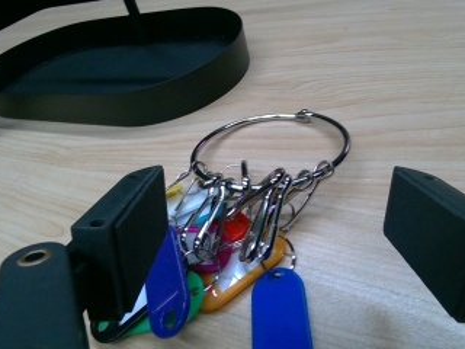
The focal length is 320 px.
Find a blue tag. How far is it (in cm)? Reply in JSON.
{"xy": [279, 317], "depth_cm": 11.5}
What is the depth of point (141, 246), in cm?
7.7
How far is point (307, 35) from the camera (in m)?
0.29
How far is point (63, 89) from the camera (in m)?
0.32
